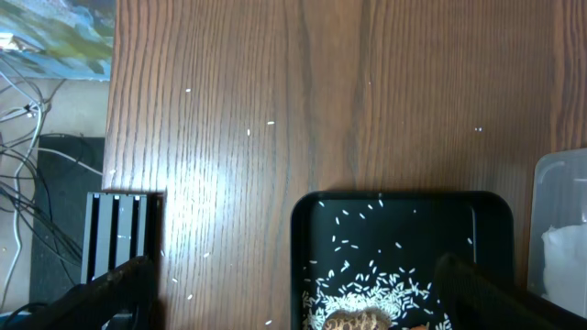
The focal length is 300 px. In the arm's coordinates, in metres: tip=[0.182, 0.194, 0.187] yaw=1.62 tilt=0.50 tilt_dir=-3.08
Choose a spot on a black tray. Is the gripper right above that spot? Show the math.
Black tray: pixel (431, 221)
Spot straight below the gripper: (294, 213)
Offset right in the image ≈ 0.132 m
Offset up in the image ≈ -0.009 m
Image right, in the arm's axes = (cos(yaw), sin(yaw)) = (cos(1.62), sin(1.62)) = (-0.049, 0.999)
Image up, in the arm's axes = (-sin(yaw), cos(yaw)) = (-0.999, -0.049)
Move = offset right · image right + offset up · image up = 0.132 · (-0.049, 0.999) + (-0.009) · (-0.999, -0.049) = (0.003, 0.132) m
Target = tip + move = (0.182, 0.194) + (0.003, 0.132) = (0.185, 0.326) m
Length of the move = √(0.003² + 0.132²) = 0.132 m
Lined up (within 0.02 m)? 0.132 ≥ 0.02, so no
